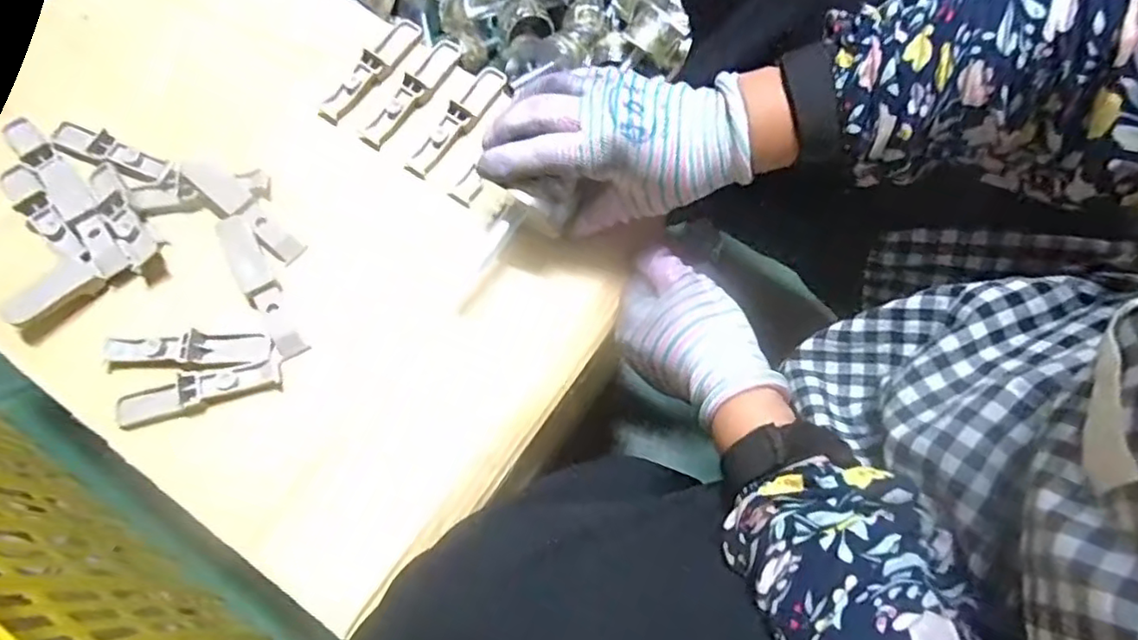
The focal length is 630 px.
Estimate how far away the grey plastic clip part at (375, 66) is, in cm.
47.1
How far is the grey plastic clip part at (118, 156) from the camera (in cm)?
44.1
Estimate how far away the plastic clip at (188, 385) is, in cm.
38.7
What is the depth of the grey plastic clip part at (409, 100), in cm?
45.9
